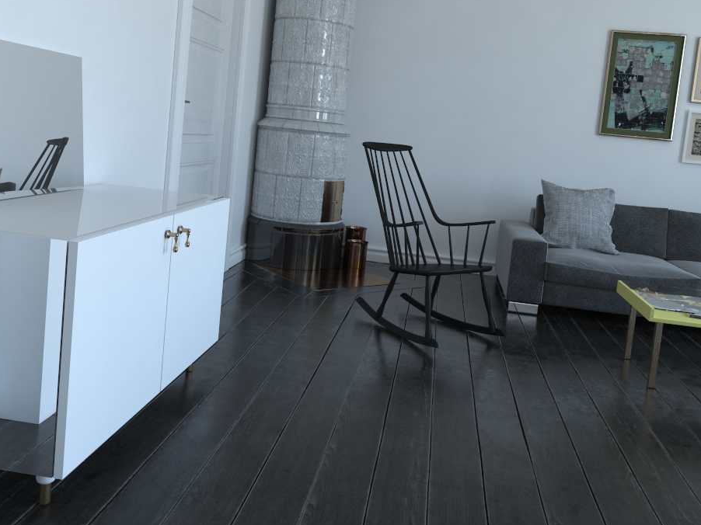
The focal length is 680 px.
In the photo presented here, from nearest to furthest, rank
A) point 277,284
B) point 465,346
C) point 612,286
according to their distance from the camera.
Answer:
point 465,346
point 612,286
point 277,284

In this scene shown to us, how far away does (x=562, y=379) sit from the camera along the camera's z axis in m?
3.28

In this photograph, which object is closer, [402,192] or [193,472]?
[193,472]

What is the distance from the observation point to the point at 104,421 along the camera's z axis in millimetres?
2011

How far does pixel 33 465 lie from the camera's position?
1826mm

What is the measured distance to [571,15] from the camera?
5101mm

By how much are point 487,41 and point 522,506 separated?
3.99 m

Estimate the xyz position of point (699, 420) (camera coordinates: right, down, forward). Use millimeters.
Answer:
(1469, 661, 2928)

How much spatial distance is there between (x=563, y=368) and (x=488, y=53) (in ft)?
9.23

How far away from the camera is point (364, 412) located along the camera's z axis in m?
2.70

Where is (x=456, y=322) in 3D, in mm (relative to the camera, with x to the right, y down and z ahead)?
(612, 342, 3986)

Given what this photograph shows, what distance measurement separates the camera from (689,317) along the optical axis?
10.5 feet

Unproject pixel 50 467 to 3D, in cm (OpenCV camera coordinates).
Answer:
(-76, 51, 182)

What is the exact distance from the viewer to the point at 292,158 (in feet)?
16.1

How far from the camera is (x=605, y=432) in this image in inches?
107

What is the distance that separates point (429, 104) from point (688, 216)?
2.10m

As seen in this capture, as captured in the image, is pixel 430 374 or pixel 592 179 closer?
pixel 430 374

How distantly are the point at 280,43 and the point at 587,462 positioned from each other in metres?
3.61

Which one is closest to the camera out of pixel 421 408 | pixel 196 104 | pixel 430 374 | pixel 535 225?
pixel 421 408

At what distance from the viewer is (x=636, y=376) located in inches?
135

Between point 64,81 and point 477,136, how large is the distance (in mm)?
3565

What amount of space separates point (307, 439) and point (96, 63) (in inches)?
66.1

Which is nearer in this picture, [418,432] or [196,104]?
[418,432]
